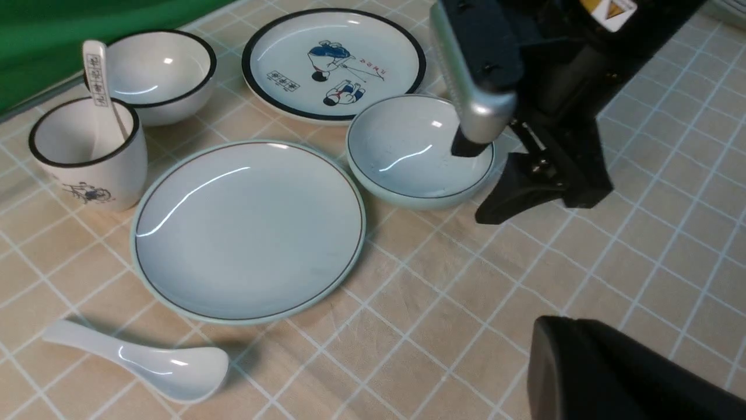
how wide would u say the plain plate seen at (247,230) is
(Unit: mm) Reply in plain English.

The span of the plain plate seen at (247,230) from edge to edge is 180 mm.

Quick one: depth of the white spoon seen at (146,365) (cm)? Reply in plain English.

The depth of the white spoon seen at (146,365) is 35.9 cm.

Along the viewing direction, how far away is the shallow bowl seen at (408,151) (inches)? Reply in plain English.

Seen from the camera, the shallow bowl seen at (408,151) lies at a depth of 19.4 in.

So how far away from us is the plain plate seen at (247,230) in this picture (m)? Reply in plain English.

The distance from the camera to the plain plate seen at (247,230) is 0.429 m.

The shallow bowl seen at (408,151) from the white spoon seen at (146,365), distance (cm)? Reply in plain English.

The shallow bowl seen at (408,151) and the white spoon seen at (146,365) are 28.1 cm apart.

